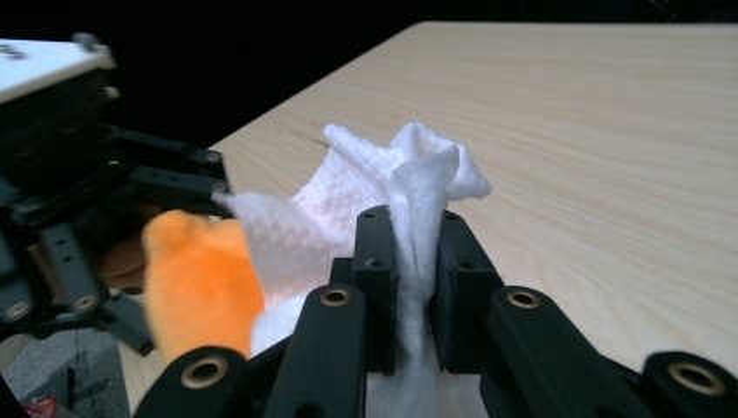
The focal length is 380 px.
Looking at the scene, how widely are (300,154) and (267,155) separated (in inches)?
1.98

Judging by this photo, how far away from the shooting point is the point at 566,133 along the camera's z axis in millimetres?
321

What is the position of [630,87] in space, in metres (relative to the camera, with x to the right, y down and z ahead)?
(0.237, -0.109, 0.339)

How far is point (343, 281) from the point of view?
7.9 cm

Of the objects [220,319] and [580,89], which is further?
[580,89]

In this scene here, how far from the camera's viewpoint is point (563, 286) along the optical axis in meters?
0.219

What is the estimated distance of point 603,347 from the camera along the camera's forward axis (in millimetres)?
188

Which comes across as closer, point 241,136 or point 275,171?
point 275,171

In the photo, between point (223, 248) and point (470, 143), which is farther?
point (470, 143)

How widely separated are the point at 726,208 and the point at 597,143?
0.317 ft

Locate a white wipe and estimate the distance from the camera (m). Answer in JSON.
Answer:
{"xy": [390, 201], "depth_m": 0.095}

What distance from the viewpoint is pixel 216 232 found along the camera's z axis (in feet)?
0.504

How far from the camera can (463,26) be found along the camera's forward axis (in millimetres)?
591

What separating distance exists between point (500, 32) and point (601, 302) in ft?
1.474

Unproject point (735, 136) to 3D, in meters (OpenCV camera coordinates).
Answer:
(0.254, -0.050, 0.261)

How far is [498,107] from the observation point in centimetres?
38.4

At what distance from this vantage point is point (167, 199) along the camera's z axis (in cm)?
18.5

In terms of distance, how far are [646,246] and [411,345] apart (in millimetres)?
207
